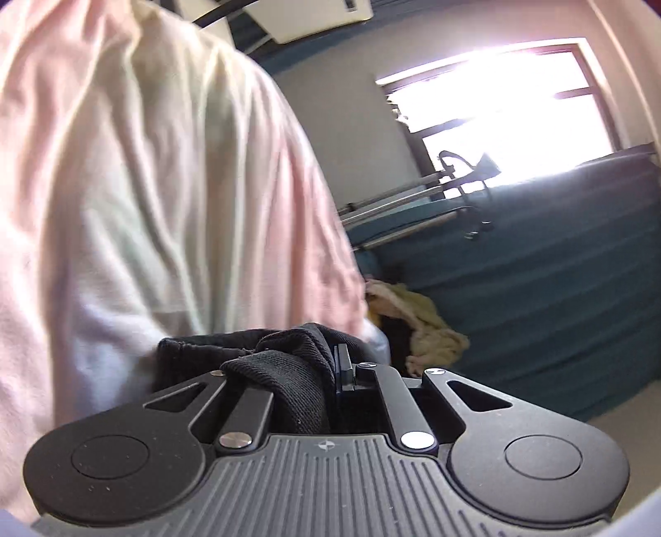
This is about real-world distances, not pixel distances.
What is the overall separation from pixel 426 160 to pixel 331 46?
80.5cm

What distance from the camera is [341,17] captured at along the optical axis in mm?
739

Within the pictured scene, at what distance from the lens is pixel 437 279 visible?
1.439 m

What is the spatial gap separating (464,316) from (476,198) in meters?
0.648

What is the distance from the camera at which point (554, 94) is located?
1.152 m

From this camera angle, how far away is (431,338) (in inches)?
47.61

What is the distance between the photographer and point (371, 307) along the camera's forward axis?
1.166 m

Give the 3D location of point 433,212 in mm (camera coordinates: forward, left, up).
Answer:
(1122, -412, 252)

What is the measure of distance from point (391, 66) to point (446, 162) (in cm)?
63.7

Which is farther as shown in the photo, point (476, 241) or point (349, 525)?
point (476, 241)

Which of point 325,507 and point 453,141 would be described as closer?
point 325,507

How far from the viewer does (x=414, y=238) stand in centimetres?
141.0

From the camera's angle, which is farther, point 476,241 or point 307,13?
point 476,241

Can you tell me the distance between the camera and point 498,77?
48.47 inches

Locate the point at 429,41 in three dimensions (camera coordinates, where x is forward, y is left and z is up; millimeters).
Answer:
(1200, -543, 1238)

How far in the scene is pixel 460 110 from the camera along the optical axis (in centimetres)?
135.5

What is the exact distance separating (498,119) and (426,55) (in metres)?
0.508
